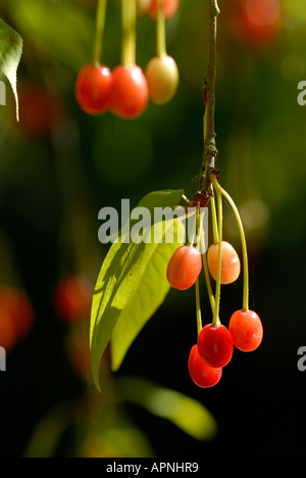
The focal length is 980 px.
Can you tell how far the green leaf at (130, 286) is from the camera?
Roughly 23.2 centimetres from the viewpoint.
How far is the bunch of cherries hanging at (221, 274) to the green leaf at (130, 286)?
I'd say 2.5 centimetres.
Find the depth of the cherry stem at (219, 263).
The camera is 23.0 centimetres from the cherry stem at (219, 263).
50 centimetres: is the bunch of cherries hanging at (221, 274) farther than that from the camera? Write 1 for yes and 0 for no.
0
Tell me how far into the scene pixel (210, 356) sits, measured from the camera.
I'd say 23.1 centimetres.
